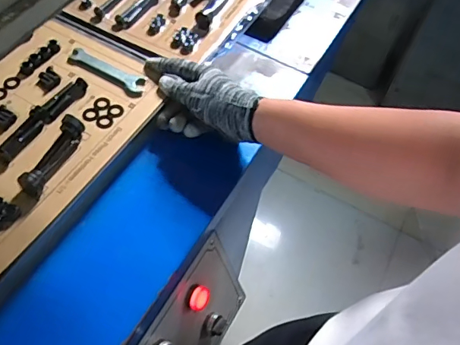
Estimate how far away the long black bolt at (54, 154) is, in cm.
50.5
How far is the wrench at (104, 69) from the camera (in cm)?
59.9
